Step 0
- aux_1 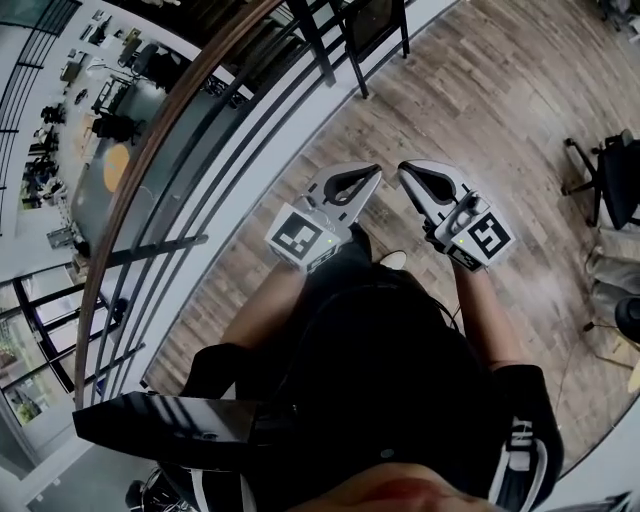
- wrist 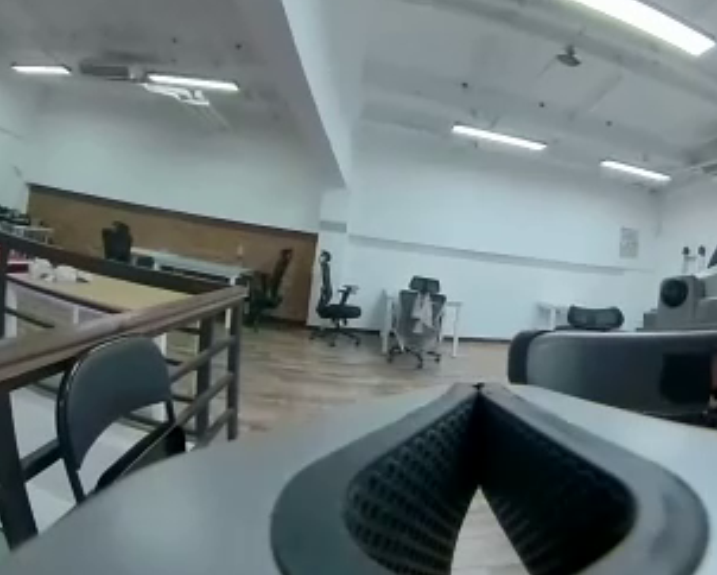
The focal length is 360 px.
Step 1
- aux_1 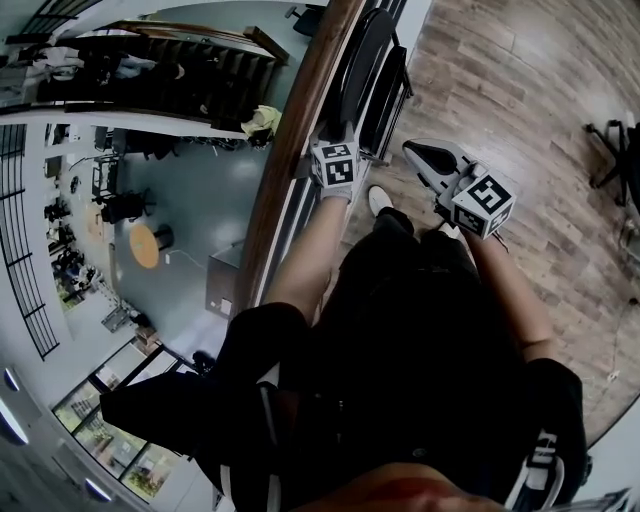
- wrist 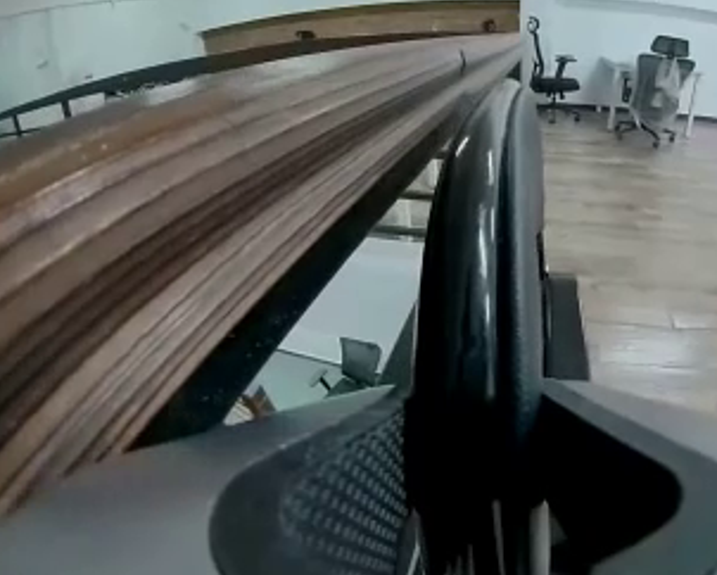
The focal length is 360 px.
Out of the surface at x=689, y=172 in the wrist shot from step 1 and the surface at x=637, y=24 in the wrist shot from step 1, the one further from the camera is the surface at x=637, y=24 in the wrist shot from step 1.
